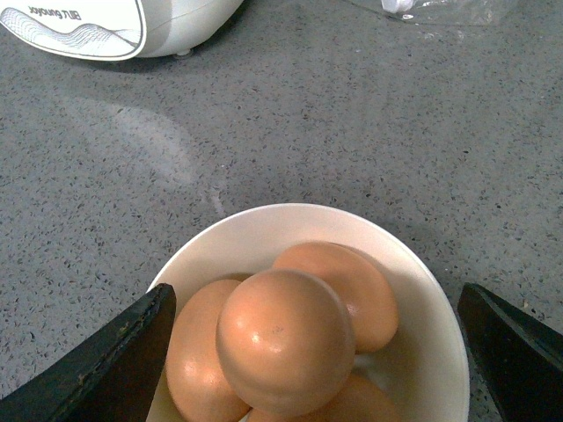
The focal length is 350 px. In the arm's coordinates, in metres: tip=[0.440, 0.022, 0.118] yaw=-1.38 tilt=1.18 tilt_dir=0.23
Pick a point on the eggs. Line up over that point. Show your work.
Eggs: at (286, 341)
Where the gripper would land: (309, 293)
Offset right in the picture ≈ -0.006 m
Offset up in the picture ≈ -0.016 m
Picture right, in the arm's axes = (cos(yaw), sin(yaw)) = (cos(-1.38), sin(-1.38)) = (0.190, -0.982)
Picture up, in the arm's axes = (-sin(yaw), cos(yaw)) = (0.982, 0.190)
Move = offset right × picture right + offset up × picture up = -0.006 × (0.190, -0.982) + (-0.016) × (0.982, 0.190) = (-0.017, 0.003) m
Target = tip + move = (0.440, 0.022) + (-0.017, 0.003) = (0.423, 0.025) m
Distance to move = √((-0.017)² + 0.003²) = 0.017 m
Already lined up (within 0.02 m)? 0.017 < 0.02, so yes
